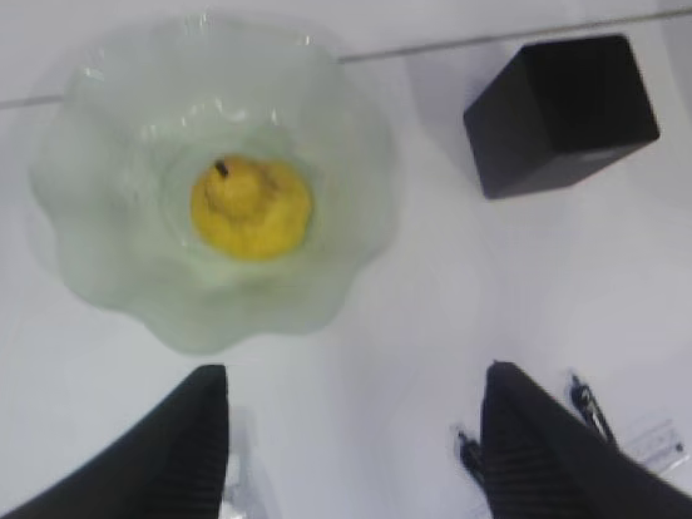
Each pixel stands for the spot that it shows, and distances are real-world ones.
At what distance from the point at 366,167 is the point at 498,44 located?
6.71 inches

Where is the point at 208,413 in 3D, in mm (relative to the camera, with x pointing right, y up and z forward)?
(-22, -25, 102)

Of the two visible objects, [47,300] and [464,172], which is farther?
[464,172]

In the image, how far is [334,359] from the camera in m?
0.416

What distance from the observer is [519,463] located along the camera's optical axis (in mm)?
100

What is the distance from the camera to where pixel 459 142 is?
46.3cm

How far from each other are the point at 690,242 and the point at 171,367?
39.4 centimetres

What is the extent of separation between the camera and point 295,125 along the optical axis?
1.415ft

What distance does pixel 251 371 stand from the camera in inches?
15.98

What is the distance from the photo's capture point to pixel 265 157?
432 mm

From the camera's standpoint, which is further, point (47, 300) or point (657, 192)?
point (657, 192)

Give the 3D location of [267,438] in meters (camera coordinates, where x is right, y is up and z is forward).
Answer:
(-0.050, -0.115, 0.400)

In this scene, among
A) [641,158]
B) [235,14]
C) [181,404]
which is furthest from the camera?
[641,158]

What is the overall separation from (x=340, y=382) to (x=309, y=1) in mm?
284

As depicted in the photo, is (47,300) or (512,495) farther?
(47,300)

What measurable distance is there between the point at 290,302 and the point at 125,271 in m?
0.102

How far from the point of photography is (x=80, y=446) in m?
0.381

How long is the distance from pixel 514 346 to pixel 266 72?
0.843 ft

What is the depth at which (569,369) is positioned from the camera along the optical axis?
0.443 metres

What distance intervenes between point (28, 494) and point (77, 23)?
0.311 metres

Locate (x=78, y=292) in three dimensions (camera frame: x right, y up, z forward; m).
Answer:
(-0.150, -0.019, 0.348)

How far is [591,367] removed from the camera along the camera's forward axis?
0.446 metres

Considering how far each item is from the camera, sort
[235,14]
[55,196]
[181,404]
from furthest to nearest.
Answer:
[235,14] > [55,196] > [181,404]
